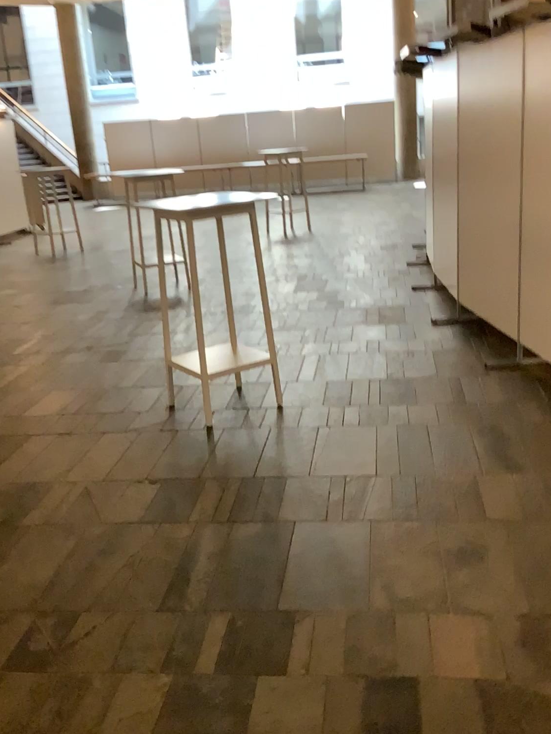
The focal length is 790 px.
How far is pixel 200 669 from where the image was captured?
2.31m

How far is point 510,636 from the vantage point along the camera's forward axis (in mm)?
2332

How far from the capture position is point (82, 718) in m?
2.16

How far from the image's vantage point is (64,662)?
2395mm

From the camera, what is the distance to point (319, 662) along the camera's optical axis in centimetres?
230

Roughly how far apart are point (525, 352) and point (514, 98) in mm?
1479

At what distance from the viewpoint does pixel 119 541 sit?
10.1 feet

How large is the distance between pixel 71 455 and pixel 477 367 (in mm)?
2372

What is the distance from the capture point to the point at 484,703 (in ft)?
6.85

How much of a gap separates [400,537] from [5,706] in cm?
144

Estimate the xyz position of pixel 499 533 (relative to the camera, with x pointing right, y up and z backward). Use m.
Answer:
(0.82, -0.61, -2.88)

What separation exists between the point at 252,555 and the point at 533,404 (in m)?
1.88

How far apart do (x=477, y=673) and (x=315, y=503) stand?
114 cm

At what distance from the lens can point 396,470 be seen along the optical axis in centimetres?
344

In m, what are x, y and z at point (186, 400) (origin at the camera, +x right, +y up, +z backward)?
(-0.51, -0.19, -4.54)

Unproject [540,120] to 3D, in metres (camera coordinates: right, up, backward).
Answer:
(1.39, 1.30, -4.10)

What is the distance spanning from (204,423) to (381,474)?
1142mm

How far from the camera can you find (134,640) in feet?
8.10
